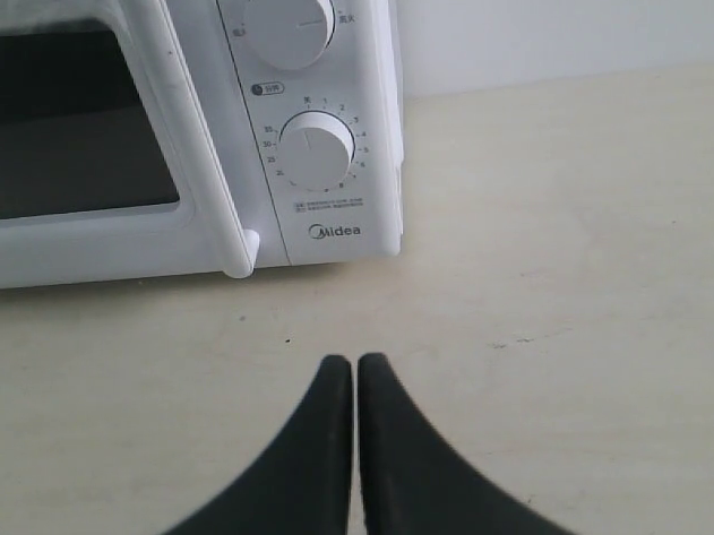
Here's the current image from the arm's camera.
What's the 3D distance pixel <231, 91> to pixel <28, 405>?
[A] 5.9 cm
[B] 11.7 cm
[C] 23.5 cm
[C] 23.5 cm
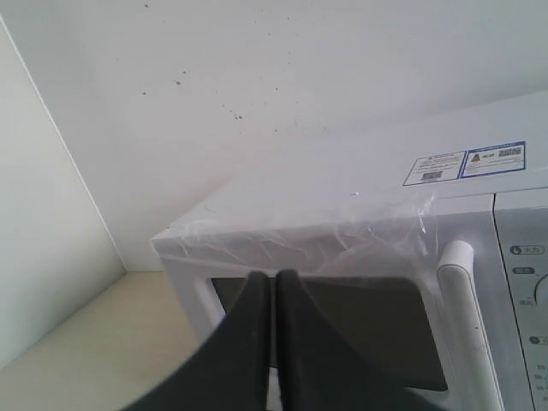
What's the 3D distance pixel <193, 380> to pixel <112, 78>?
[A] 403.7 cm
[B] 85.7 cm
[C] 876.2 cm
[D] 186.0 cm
[B] 85.7 cm
